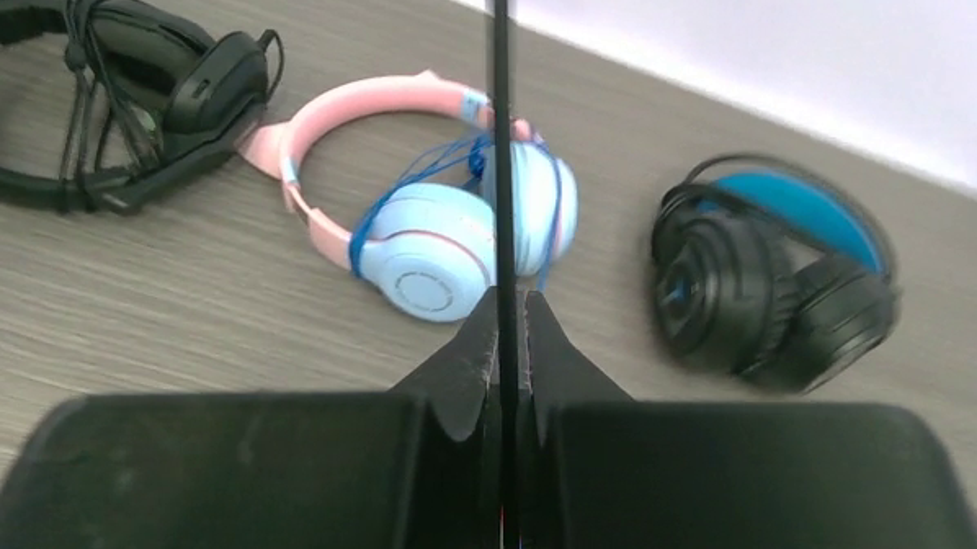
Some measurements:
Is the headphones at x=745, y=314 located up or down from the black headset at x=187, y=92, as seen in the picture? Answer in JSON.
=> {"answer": "down"}
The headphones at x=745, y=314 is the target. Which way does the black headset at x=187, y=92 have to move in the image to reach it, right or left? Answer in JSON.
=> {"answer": "right"}
